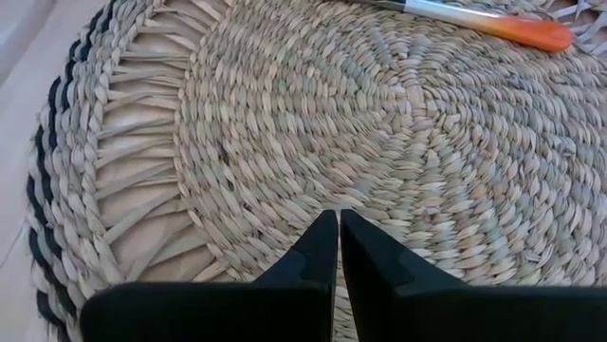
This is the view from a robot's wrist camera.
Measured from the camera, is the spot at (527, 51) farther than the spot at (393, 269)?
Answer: Yes.
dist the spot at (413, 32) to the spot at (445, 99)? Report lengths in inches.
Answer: 2.1 inches.
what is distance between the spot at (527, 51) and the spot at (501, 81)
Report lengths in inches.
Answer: 1.4 inches.
